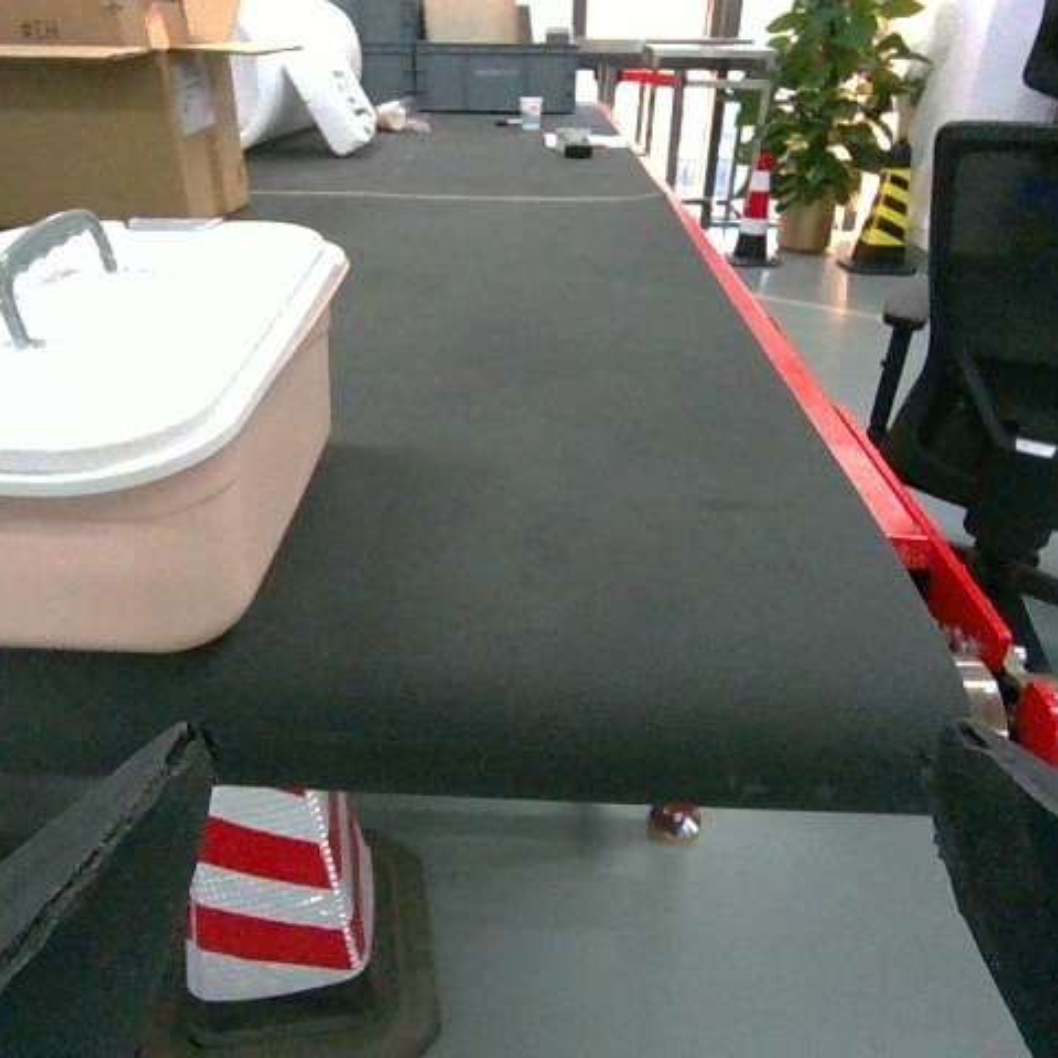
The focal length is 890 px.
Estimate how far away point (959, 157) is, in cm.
126.0
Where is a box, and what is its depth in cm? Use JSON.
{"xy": [69, 439], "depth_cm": 34.8}
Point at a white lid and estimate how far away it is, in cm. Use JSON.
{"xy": [157, 351], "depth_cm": 41.9}
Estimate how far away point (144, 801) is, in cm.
8.6
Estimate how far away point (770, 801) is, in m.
0.46
